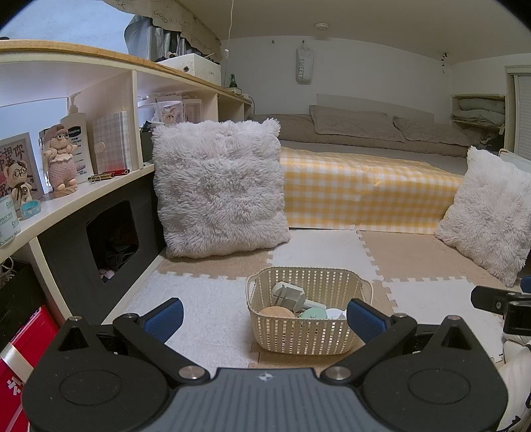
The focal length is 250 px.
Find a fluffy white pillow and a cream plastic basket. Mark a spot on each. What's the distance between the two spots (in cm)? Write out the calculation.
Fluffy white pillow: pixel (218, 189), depth: about 60.4 cm
Cream plastic basket: pixel (285, 338), depth: about 35.9 cm
Gap in the image plane: about 31.4 cm
Depth gap = 60.4 - 35.9 = 24.5 cm
Distance = sqrt(gap in the image plane^2 + depth gap^2) = sqrt(31.4^2 + 24.5^2) = 39.8 cm
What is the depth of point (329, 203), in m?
0.764
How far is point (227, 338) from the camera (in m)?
0.421
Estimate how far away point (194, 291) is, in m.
0.542
